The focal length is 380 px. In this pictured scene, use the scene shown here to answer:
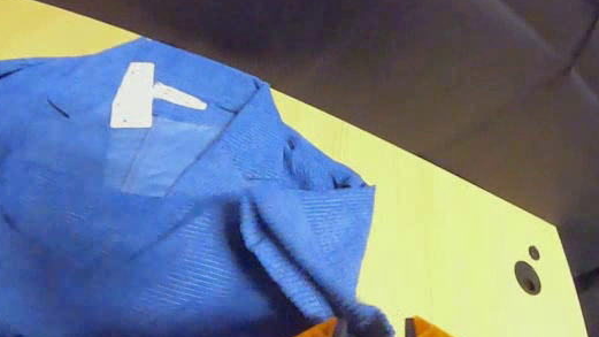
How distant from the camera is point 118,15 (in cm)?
33.2

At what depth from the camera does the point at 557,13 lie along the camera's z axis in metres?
0.231

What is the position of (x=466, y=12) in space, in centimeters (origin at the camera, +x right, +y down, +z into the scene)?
(13.2, -15.4, 26.2)

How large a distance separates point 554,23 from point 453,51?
0.100m

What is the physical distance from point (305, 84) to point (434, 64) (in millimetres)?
130

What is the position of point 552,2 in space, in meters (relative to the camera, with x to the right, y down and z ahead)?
(0.200, -0.167, 0.225)

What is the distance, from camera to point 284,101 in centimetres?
38.2

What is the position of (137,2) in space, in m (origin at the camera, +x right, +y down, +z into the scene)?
(-0.175, -0.191, 0.317)

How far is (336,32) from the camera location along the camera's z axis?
0.309 meters

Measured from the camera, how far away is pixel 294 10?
29.8 centimetres

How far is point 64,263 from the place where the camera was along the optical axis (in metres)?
0.202

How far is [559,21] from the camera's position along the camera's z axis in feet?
0.774

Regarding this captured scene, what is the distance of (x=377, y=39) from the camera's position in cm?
30.8

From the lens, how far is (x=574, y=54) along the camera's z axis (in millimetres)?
253
